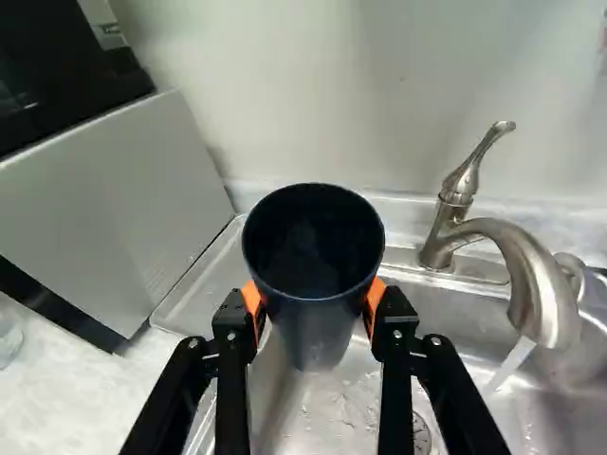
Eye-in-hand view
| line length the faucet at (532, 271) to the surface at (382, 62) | 34.8 cm |
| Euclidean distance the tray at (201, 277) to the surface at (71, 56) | 39.9 cm |
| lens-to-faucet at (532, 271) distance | 19.8 cm |
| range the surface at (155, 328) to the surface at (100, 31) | 48.7 cm |
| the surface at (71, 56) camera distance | 28.2 cm |
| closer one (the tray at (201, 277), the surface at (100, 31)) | the surface at (100, 31) |
